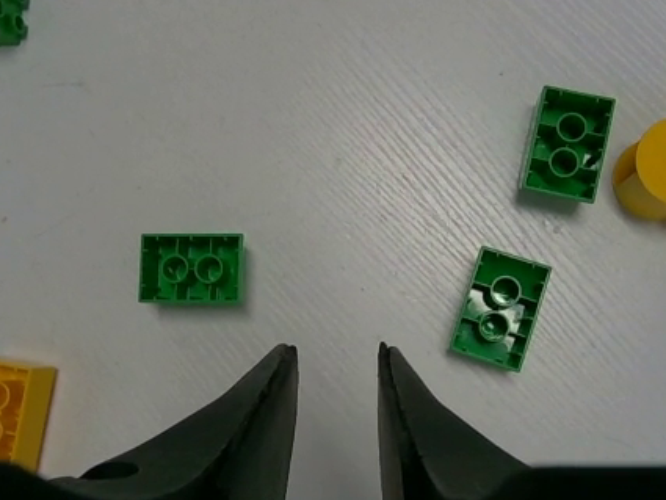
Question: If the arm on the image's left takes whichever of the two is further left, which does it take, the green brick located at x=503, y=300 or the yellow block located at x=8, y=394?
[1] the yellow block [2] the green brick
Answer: 1

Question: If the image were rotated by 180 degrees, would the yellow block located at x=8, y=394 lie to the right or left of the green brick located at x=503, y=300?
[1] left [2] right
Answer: 2

